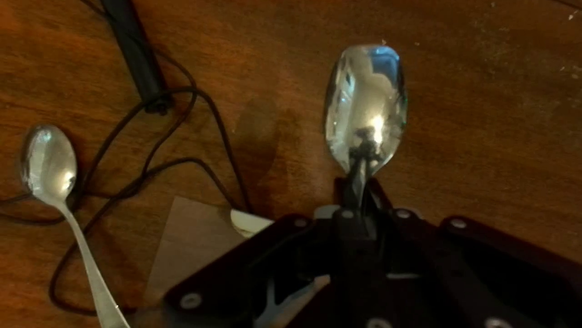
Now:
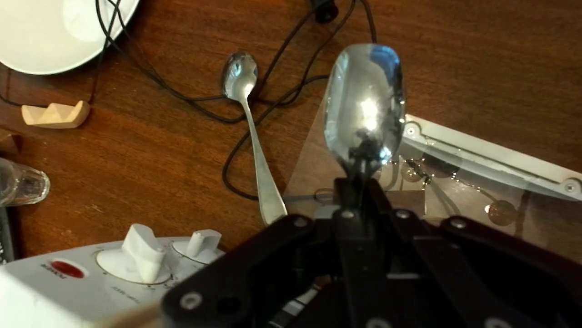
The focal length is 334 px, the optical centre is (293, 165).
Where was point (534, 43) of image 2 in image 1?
hidden
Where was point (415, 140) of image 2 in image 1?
hidden
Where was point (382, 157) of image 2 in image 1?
moved
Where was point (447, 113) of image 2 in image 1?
[310, 194]
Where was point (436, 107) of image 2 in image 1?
[300, 188]
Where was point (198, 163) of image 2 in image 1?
[10, 281]
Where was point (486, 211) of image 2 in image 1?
hidden
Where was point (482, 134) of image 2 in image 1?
hidden
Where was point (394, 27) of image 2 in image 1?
[251, 93]
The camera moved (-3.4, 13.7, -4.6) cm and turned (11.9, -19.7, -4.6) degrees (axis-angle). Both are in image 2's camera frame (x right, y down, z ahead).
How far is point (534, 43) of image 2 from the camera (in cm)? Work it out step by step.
Same point in image 1: hidden, so can't triangulate
Depth by eye ≈ 30.4 cm
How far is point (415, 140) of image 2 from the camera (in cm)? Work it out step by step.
Same point in image 1: hidden, so can't triangulate
Depth by eye ≈ 28.0 cm
